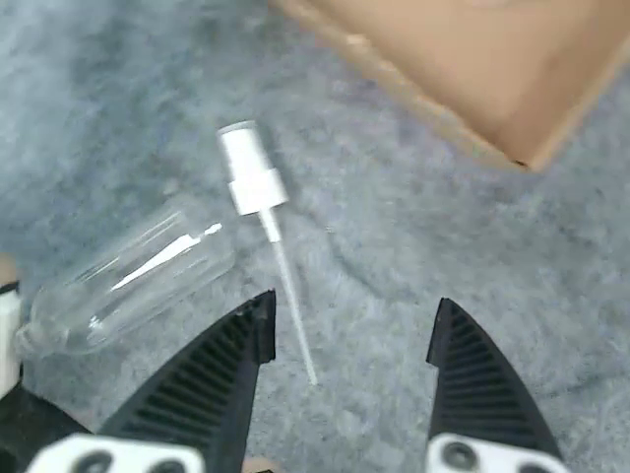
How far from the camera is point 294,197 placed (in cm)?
23.2

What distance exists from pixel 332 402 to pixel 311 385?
0.02 meters

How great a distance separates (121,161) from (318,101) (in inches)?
4.11

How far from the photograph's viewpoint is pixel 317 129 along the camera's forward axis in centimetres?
22.7

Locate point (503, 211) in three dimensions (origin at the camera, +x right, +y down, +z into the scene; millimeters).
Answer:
(95, -14, 237)

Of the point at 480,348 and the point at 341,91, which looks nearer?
the point at 480,348

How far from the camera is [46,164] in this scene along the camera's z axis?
226 millimetres

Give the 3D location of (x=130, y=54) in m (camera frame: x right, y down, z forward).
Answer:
(-0.094, -0.089, 0.217)

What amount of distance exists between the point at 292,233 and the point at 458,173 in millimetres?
92

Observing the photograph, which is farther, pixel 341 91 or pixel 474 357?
pixel 341 91

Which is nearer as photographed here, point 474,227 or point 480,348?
point 480,348

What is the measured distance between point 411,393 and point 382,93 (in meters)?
0.17

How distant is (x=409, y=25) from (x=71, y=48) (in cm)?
16.6

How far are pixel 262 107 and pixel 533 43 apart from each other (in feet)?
0.46

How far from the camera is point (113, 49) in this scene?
216 mm

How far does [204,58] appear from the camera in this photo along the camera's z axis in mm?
219

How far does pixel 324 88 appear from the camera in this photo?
0.22 m

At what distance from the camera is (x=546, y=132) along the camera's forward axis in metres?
0.18

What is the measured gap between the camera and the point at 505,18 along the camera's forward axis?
222mm

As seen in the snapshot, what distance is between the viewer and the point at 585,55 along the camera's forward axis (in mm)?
197

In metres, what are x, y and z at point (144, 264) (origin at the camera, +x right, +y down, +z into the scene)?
(-0.095, 0.014, 0.236)
